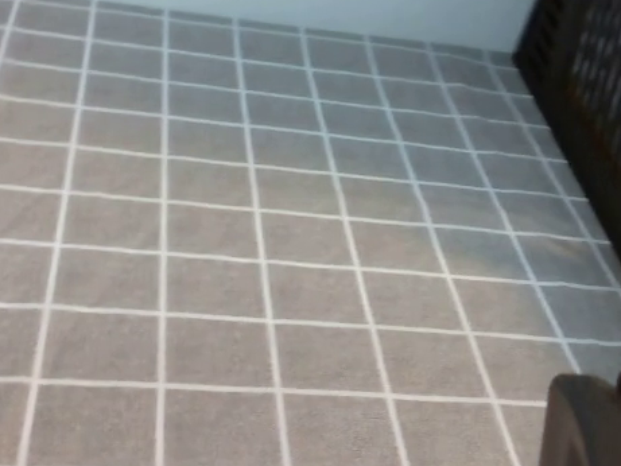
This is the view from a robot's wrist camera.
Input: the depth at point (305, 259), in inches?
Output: 16.7 in
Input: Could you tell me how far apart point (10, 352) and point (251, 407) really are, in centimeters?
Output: 10.3 cm
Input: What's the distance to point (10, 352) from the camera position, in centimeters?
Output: 33.8 cm
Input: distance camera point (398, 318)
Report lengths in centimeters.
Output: 40.5 cm
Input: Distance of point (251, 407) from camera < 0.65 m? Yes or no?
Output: yes
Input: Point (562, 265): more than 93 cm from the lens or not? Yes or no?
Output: no
